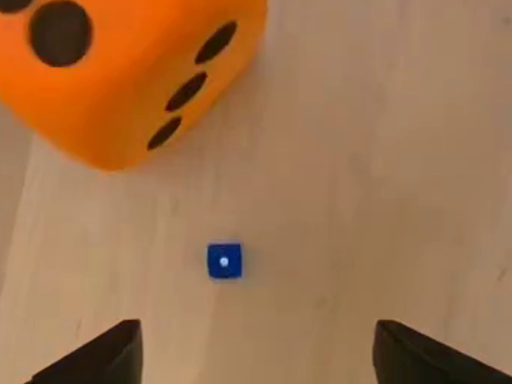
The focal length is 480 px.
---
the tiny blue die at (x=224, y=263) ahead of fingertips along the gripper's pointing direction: 0.097 m
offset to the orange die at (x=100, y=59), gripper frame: left: 0.039 m / up: 0.061 m / forward: 0.039 m
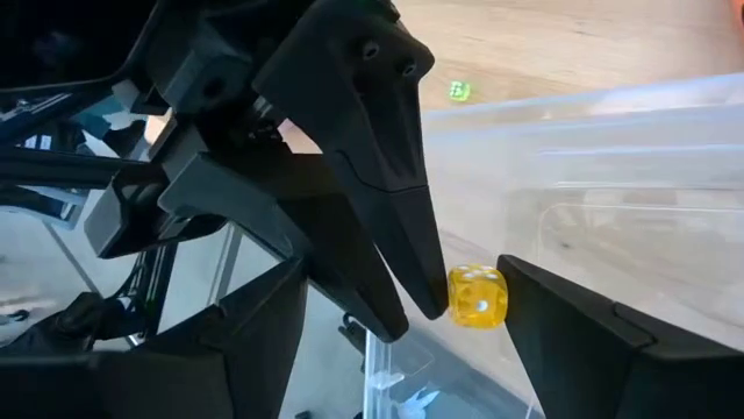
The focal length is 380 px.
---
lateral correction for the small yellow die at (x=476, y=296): right: 0.018 m
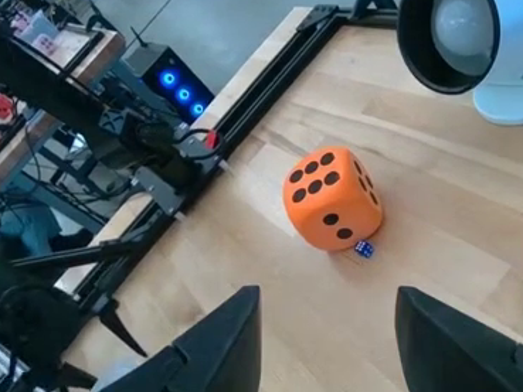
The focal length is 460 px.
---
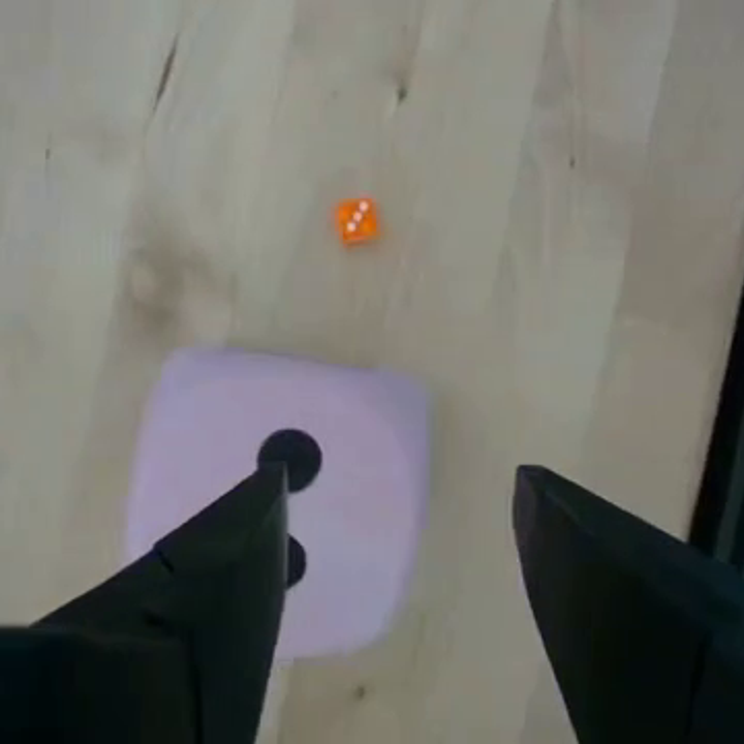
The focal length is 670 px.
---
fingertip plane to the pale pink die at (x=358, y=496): 0.143 m
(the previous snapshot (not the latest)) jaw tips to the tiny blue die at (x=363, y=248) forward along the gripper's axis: 0.345 m
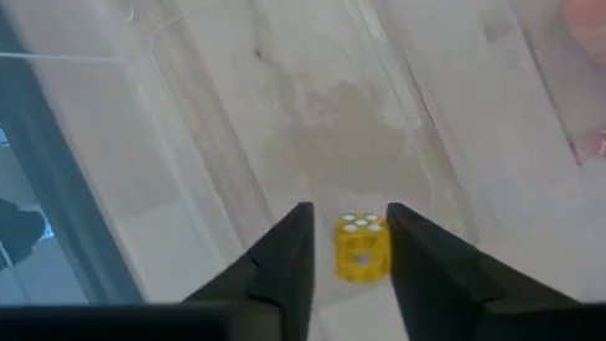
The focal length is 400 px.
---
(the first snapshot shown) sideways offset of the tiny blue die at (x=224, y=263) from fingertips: left: 0.004 m
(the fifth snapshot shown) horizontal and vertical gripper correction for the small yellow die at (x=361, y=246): right: 0.001 m / down: 0.006 m
